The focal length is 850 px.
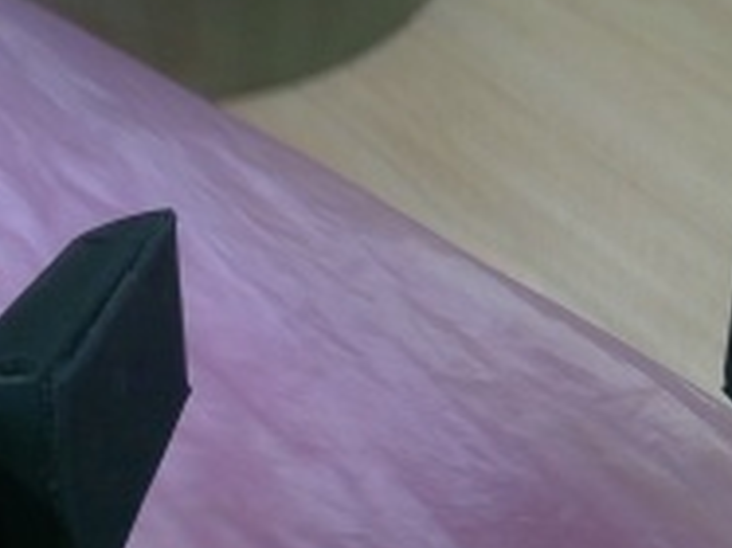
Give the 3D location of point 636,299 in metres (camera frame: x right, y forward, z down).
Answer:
(0.053, 0.165, 0.005)

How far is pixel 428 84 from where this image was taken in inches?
7.62

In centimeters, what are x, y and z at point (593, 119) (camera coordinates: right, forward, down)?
(5.2, 19.1, -3.5)

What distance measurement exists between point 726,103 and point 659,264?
0.053 m

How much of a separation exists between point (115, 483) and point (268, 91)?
129mm

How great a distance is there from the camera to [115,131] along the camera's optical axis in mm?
180

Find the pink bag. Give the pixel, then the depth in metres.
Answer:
(299, 338), 0.157 metres

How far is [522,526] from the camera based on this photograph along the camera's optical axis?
141mm

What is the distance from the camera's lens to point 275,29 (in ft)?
0.599

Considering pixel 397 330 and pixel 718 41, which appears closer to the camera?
pixel 397 330

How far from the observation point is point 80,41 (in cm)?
18.9

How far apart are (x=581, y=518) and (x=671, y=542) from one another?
0.58 inches

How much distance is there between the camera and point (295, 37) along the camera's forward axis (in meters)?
0.186

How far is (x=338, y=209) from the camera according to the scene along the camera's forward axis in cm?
17.3

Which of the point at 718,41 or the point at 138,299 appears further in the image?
the point at 718,41

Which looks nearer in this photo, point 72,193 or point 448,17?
point 72,193

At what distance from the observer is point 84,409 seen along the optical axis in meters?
0.071
